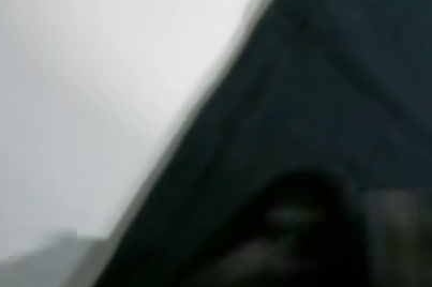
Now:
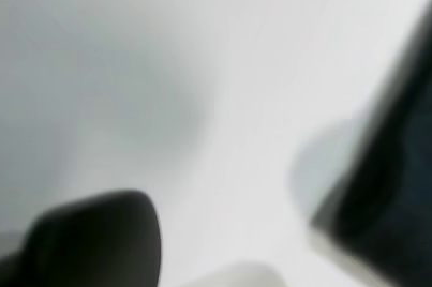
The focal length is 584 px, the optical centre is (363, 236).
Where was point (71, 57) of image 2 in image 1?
out of view
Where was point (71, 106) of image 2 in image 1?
out of view
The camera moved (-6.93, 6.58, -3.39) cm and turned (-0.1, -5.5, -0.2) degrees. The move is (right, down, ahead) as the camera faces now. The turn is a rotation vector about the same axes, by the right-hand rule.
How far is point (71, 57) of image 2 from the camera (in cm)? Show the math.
Match in image 1: out of view, so can't triangulate
Depth ≈ 15.5 cm
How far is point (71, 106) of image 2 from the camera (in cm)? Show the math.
Match in image 1: out of view, so can't triangulate
Depth ≈ 15.3 cm
